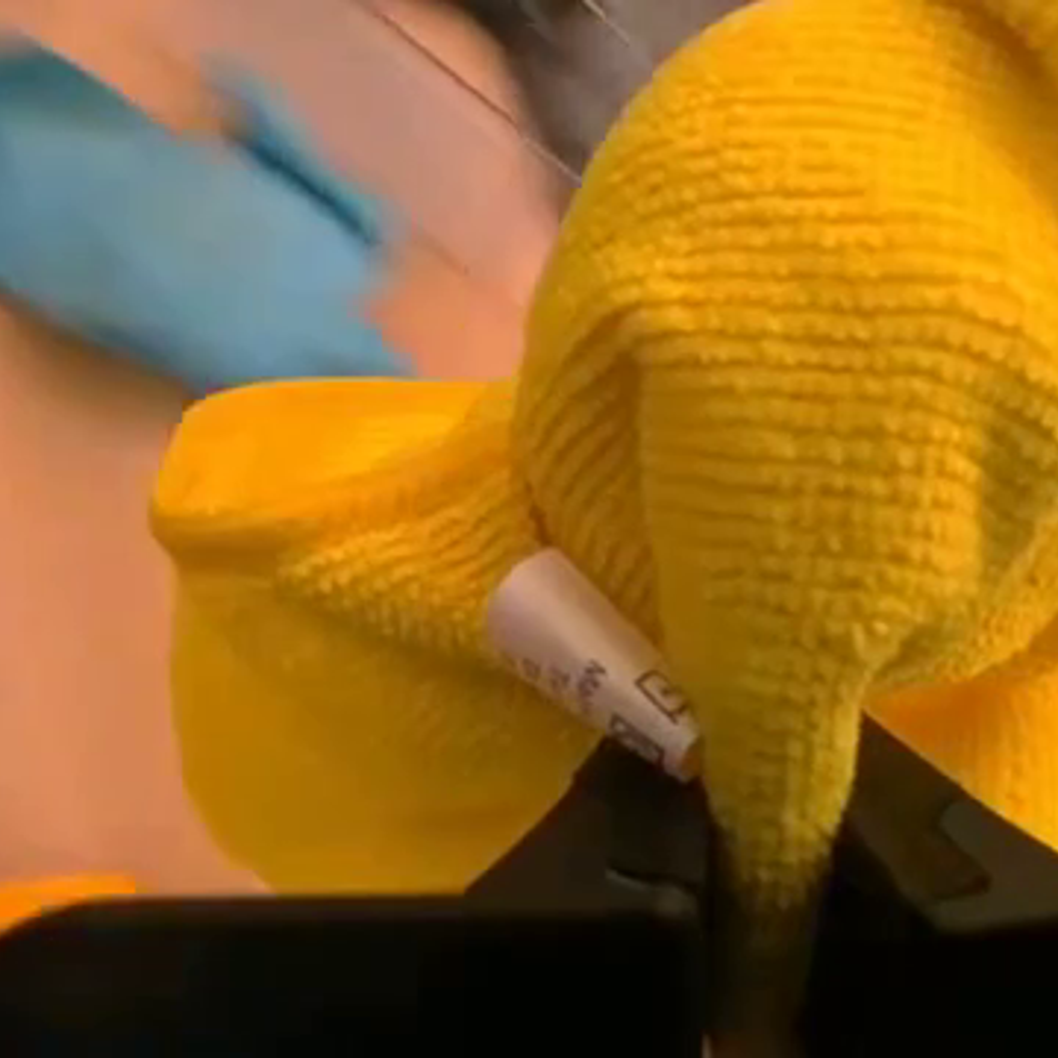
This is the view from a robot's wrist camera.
[request] how far away is the white label seen at (580, 662) from the camera in this shot
(in cm) Answer in JSON.
[reply] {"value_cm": 8.1}
[request] how far away is the yellow towel seen at (777, 771) from the camera in this shot
(in cm) Answer in JSON.
[reply] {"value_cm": 7.4}
[request] Whats the length of the white label seen at (580, 662)
(in cm) Answer in JSON.
[reply] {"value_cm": 2.3}
